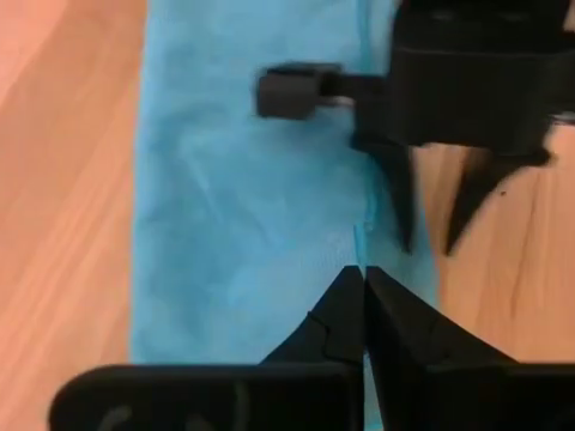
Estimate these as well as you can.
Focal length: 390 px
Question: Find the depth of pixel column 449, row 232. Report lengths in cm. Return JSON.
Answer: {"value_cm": 20.0}

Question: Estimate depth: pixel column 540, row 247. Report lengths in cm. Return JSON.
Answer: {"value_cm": 24.0}

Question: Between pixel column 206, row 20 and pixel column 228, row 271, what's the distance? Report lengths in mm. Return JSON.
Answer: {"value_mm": 148}

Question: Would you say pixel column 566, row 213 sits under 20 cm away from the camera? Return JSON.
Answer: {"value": false}

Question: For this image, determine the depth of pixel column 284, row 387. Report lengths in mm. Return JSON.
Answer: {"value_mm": 35}

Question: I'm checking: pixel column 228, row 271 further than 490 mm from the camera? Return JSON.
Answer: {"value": false}

